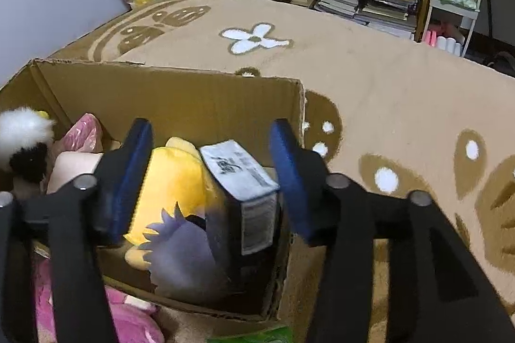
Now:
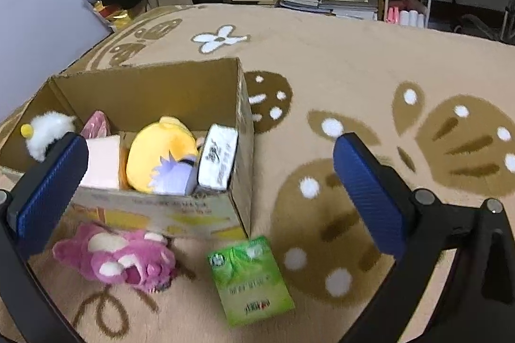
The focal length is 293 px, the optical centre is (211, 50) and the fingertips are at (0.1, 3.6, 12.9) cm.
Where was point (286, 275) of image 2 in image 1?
out of view
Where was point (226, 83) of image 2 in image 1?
[272, 109]
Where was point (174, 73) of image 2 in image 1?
[197, 82]
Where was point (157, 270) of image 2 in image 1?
out of view
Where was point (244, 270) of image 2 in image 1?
out of view
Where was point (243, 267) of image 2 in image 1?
out of view
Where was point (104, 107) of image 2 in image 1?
[97, 110]
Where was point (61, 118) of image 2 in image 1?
[35, 121]
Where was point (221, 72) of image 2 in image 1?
[266, 94]
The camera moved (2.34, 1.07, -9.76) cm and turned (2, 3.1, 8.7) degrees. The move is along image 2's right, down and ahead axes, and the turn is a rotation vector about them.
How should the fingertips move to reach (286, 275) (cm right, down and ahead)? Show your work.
In image 1: out of view, so can't triangulate
Estimated depth ~ 19.3 cm
Right of the camera ~ 6.5 cm
Down from the camera ~ 19.6 cm
From the fingertips = (right, down, depth) - fingertips = (6.5, 19.6, 19.3) - (0.1, 3.6, 12.9) = (6.4, 16.0, 6.4) cm
Would the fingertips close on that exact spot? no
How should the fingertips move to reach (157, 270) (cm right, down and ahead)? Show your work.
In image 1: out of view, so can't triangulate
Estimated depth ~ 19.1 cm
Right of the camera ~ -4.5 cm
Down from the camera ~ 18.5 cm
From the fingertips = (right, down, depth) - fingertips = (-4.5, 18.5, 19.1) - (0.1, 3.6, 12.9) = (-4.6, 14.9, 6.2) cm
Would the fingertips close on that exact spot? no
